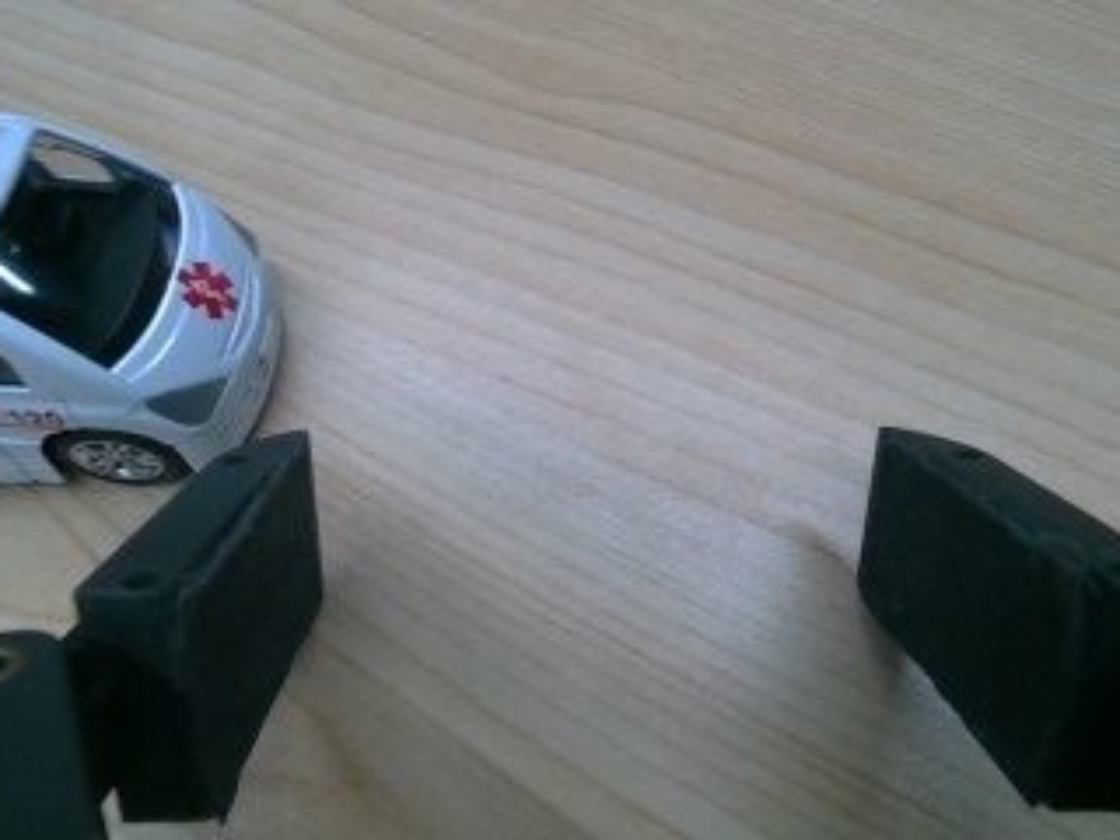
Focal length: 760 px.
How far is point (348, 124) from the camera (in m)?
0.15
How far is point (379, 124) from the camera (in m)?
0.15
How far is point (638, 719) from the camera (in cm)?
9.6
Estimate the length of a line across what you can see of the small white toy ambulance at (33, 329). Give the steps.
Real span ≈ 5.0 cm
Edges: (33, 120), (33, 481)
Span in pixels = 481 - 120 = 361 px
